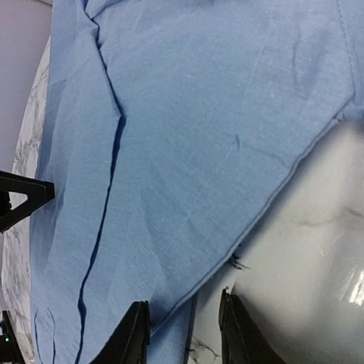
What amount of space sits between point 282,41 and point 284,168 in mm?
54

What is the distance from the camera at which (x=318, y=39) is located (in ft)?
0.267

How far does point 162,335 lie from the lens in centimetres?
11.3

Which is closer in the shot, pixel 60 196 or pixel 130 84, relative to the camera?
pixel 130 84

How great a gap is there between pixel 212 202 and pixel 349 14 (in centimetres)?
9.6

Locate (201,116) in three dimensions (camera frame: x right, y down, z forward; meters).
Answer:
(0.009, -0.030, 0.117)

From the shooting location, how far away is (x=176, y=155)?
12.4cm

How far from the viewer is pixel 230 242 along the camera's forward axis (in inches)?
3.80

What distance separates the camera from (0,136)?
0.494 metres

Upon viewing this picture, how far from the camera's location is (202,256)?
10.4 cm

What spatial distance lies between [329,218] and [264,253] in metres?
0.027

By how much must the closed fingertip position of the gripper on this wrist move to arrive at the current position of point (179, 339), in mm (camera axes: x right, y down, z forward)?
(0, 22, 12)

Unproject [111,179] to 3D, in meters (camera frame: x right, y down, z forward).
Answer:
(-0.045, -0.001, 0.164)

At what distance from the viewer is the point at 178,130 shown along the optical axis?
4.97 inches

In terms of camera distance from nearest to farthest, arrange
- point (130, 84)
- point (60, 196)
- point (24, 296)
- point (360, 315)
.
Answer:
point (360, 315)
point (130, 84)
point (60, 196)
point (24, 296)

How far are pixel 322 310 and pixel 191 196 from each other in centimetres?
7.0

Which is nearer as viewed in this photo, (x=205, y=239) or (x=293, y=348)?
(x=293, y=348)

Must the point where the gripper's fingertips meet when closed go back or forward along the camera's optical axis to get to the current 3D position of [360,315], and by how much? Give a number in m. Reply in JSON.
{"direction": "back", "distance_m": 0.032}

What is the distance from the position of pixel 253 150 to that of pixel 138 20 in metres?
0.157

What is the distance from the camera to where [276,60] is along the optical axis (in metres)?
0.092

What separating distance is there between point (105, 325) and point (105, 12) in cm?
29.4

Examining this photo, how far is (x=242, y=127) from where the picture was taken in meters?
0.099

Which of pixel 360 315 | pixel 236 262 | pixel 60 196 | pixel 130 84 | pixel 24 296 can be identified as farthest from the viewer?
pixel 24 296

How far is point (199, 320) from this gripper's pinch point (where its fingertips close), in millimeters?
17

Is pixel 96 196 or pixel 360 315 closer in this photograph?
pixel 360 315

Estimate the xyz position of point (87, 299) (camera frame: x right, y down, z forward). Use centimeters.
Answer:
(-7.0, 8.8, 17.2)

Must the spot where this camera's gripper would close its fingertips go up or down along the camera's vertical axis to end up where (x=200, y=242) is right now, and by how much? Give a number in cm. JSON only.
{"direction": "up", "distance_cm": 2.6}
